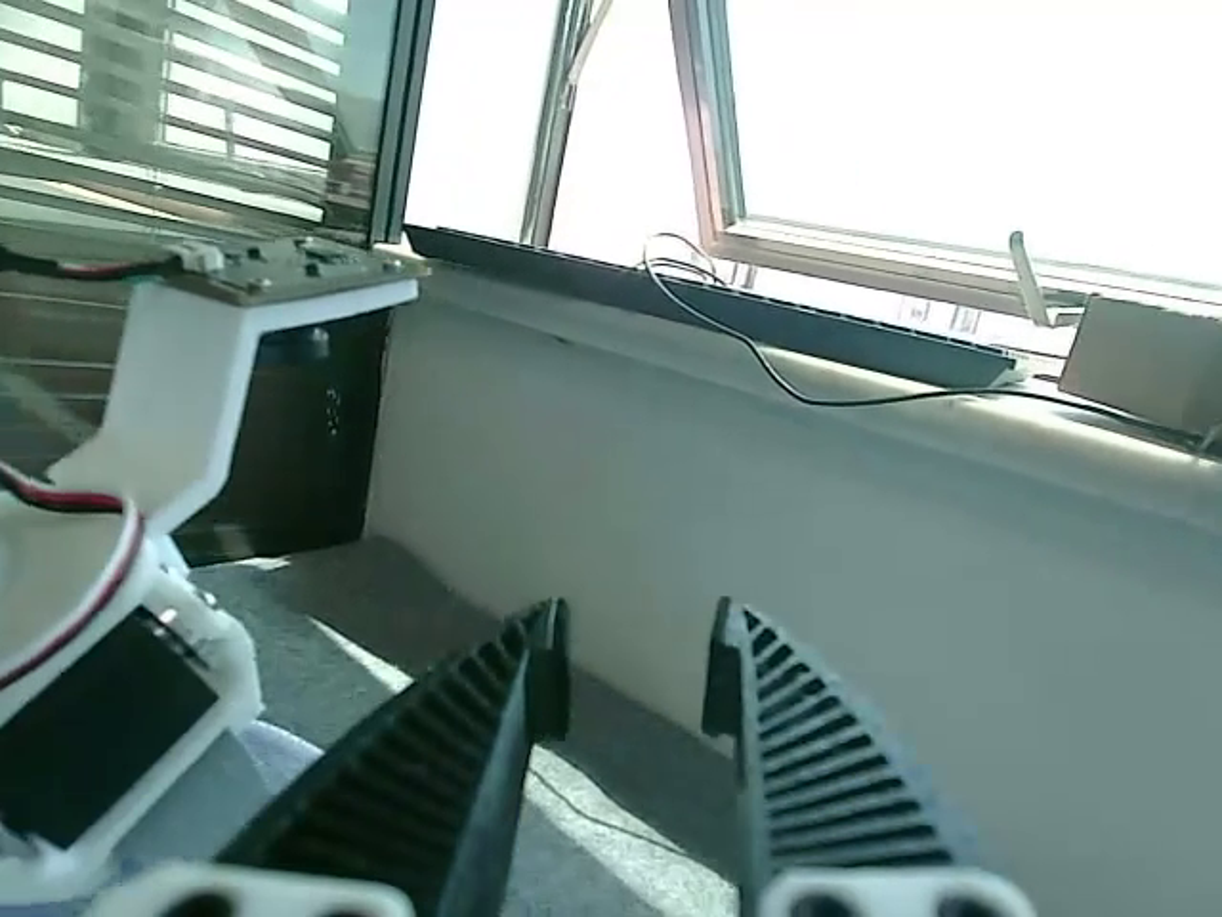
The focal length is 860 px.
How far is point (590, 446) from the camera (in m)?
0.62
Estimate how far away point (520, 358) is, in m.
0.66
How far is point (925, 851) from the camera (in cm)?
8.0
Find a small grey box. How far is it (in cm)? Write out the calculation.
Location: (1146, 362)
Edge pixels: (1138, 415), (1159, 308)
Size in the image = sqrt((1159 - 1138)^2 + (415 - 308)^2) = 109 px
Actual size ≈ 5.0 cm
Distance = focal length * actual size / size in the image = 860 * 5.0 / 109 = 39.4 cm
